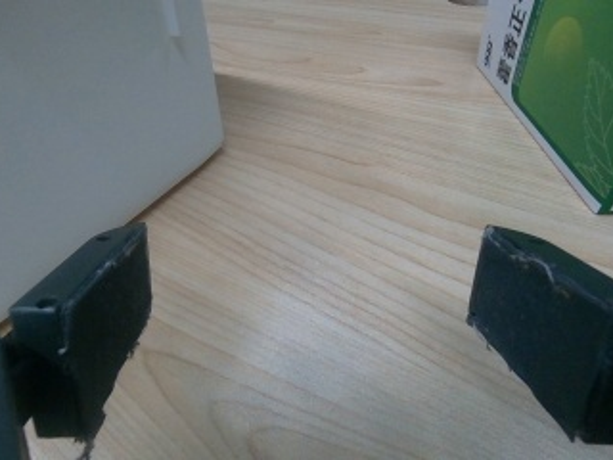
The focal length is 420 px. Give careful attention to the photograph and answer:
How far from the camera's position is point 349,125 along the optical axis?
229 mm

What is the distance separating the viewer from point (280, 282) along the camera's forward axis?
0.154 m

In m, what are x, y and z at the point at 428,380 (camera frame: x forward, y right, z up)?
(0.127, 0.036, -0.045)

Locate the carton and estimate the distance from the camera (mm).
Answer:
(592, 94), 168 mm

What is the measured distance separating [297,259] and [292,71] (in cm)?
16.7

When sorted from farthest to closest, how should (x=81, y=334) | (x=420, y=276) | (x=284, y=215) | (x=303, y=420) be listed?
(x=284, y=215) > (x=420, y=276) > (x=303, y=420) > (x=81, y=334)

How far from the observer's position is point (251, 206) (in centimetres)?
18.5

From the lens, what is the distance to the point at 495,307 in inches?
3.61

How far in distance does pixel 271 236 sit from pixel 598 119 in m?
0.132

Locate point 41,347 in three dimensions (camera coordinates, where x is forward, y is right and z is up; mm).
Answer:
(60, -41, -18)

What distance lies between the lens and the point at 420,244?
0.542ft

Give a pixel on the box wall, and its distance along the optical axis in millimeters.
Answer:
[37,123], 122 millimeters

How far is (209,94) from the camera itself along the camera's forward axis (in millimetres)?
186

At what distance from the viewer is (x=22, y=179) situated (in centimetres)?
12.5

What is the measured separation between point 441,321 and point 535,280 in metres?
0.064

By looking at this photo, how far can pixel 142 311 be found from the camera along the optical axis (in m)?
0.089

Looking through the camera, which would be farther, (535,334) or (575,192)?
(575,192)

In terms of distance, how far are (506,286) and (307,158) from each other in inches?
5.34

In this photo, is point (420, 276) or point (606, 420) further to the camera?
point (420, 276)
